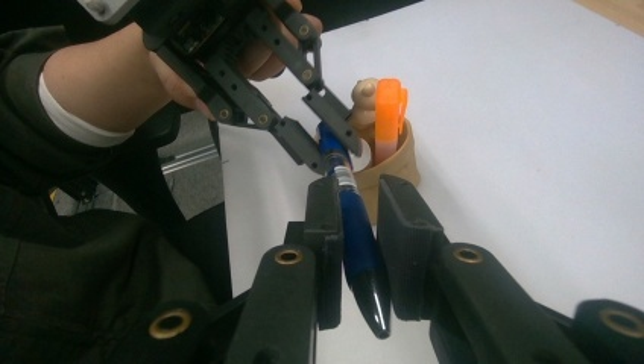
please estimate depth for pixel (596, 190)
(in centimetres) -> 27.1 centimetres
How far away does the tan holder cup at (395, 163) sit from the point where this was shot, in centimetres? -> 23.8 centimetres
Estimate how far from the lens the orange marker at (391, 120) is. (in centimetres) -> 21.3 centimetres
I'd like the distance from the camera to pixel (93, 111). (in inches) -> 13.0 inches
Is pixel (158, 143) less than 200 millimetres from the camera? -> no
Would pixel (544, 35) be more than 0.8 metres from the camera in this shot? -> no
